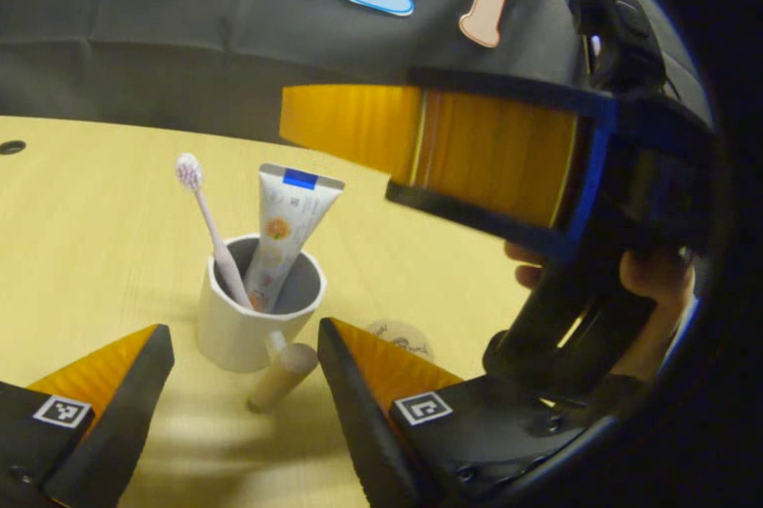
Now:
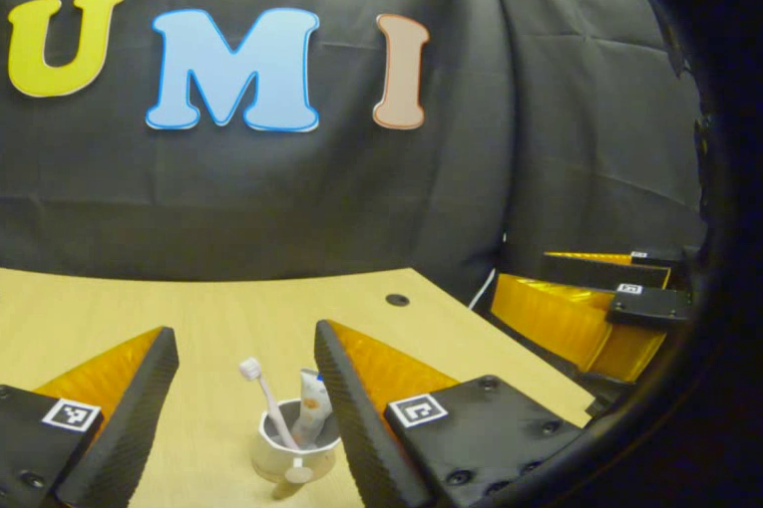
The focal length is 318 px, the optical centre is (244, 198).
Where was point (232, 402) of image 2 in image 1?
[315, 260]
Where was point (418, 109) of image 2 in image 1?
[496, 32]
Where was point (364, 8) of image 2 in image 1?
out of view
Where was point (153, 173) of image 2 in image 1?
[233, 24]
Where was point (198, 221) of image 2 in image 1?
[270, 80]
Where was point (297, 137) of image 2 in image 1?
[390, 18]
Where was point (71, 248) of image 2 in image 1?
[119, 96]
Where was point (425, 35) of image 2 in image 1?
out of view
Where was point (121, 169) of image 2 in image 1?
[198, 15]
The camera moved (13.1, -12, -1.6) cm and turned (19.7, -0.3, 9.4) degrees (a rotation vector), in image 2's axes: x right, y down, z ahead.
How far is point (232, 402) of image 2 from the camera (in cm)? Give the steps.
Same point in image 1: (315, 260)
Lens distortion: too large to triangulate
Depth by eye ≈ 35.3 cm
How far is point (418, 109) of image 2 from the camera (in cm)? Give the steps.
Same point in image 1: (496, 32)
Lens distortion: too large to triangulate
Depth by eye ≈ 62.9 cm
